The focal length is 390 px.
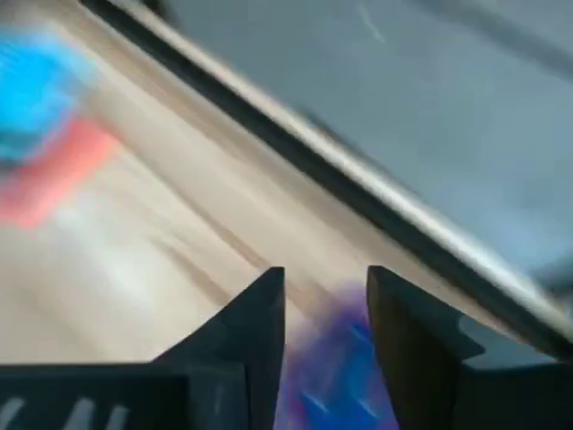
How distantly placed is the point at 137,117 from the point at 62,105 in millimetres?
82

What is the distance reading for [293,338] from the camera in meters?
0.319

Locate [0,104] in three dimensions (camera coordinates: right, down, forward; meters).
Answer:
(-0.321, -0.124, 0.434)

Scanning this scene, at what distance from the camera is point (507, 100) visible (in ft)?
4.303

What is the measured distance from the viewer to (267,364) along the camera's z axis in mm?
72

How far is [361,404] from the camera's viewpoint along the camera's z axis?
0.270 m

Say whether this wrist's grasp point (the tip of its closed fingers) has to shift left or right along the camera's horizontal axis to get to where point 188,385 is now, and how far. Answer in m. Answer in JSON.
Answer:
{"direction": "left", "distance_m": 0.021}

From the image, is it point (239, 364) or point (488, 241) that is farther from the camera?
point (488, 241)

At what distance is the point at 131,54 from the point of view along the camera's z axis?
490mm

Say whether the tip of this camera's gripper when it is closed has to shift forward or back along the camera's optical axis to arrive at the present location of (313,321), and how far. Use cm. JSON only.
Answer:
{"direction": "forward", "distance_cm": 21.5}

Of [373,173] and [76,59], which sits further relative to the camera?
[76,59]

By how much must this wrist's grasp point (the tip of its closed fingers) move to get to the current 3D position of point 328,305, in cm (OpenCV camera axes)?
(2.4, 5.8, 21.9)

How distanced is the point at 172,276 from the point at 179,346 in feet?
1.004

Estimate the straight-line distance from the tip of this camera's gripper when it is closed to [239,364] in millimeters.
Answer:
57

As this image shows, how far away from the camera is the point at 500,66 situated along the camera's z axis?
138.8cm

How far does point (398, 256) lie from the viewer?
1.113 ft

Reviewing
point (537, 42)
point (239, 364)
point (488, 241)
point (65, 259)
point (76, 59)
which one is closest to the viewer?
point (239, 364)

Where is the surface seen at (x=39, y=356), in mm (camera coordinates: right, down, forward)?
(-212, 122, 333)

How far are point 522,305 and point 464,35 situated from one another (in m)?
1.508

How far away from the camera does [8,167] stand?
42.9cm

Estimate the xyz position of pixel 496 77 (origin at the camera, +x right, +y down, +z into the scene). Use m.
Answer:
(0.758, -0.499, 1.365)

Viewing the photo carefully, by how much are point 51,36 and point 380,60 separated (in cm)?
120.2

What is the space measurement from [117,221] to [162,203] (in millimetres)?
48

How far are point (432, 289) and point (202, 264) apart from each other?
0.204 m

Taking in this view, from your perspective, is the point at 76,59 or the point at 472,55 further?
the point at 472,55

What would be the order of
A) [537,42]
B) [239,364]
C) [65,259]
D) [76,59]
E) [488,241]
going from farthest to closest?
[537,42], [76,59], [65,259], [488,241], [239,364]

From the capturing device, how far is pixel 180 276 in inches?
13.89
